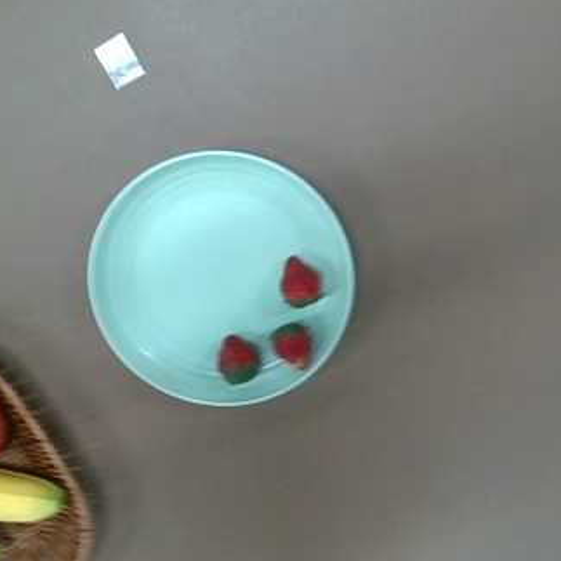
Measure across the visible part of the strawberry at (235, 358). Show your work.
Real size ~ 3.4 cm
Opposite edges: (222, 345), (253, 376)
Size in pixels = sqrt((253 - 222)**2 + (376 - 345)**2) = 44 px
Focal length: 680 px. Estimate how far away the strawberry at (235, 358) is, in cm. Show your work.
Distance = focal length * real size / size in pixels = 680 * 3.4 / 44 = 52.5 cm
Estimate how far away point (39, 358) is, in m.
0.543
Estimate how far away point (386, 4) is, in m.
0.463
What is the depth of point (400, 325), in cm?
54.3
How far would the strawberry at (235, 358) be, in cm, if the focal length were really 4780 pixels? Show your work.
Distance = focal length * real size / size in pixels = 4780 * 3.4 / 44 = 369.4 cm
